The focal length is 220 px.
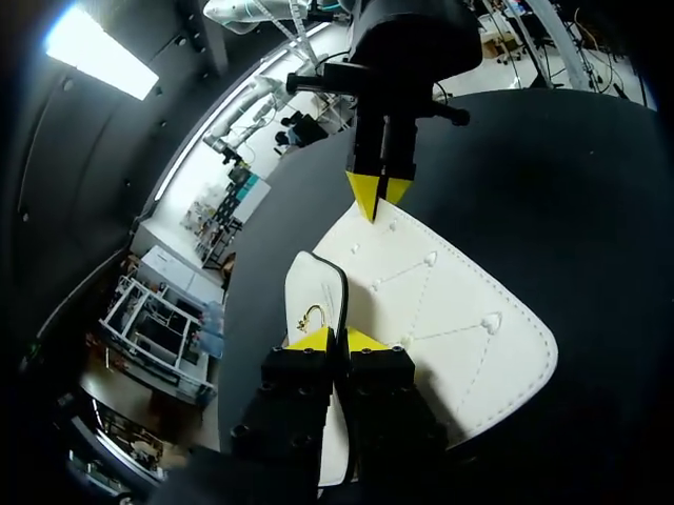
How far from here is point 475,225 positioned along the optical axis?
15.7 centimetres

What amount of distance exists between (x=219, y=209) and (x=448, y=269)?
5.20 meters

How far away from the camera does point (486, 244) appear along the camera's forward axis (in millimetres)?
142

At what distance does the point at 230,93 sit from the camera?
12.343 feet

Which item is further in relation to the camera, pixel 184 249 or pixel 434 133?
pixel 184 249

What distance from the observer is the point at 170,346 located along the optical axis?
99.03 inches

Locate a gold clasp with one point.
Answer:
[314, 312]

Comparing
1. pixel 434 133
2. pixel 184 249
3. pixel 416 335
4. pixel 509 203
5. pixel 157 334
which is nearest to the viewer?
pixel 416 335

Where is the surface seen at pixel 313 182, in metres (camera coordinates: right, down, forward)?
(-0.067, -0.195, 0.620)

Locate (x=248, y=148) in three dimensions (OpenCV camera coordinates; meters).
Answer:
(-1.987, -2.276, 4.353)

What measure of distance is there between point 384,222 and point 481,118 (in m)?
0.23

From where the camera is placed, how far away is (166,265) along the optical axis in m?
3.58

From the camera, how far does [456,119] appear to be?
0.464 feet

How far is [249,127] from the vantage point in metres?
2.10

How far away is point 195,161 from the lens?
4191mm

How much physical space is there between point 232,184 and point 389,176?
5.14 metres

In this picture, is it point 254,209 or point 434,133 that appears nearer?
point 434,133

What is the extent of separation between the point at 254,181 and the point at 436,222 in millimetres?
2228
